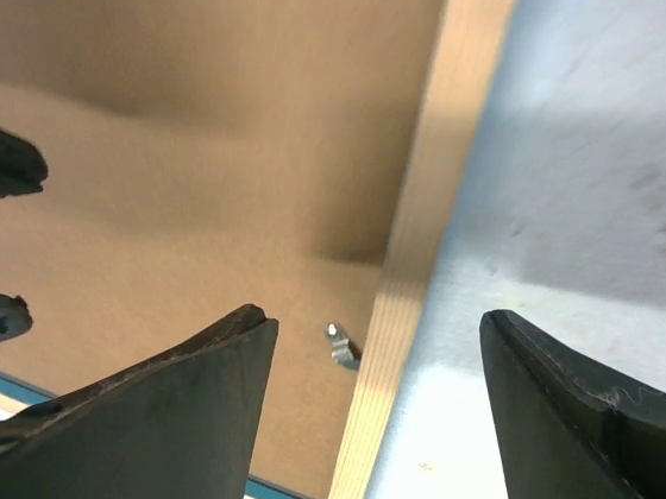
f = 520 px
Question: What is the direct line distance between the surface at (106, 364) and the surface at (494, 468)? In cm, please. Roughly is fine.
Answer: Approximately 18 cm.

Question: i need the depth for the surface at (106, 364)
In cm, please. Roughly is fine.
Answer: Approximately 25 cm.

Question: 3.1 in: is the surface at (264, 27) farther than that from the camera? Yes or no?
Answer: yes

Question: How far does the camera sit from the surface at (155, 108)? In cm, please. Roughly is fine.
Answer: I'd say 17 cm.

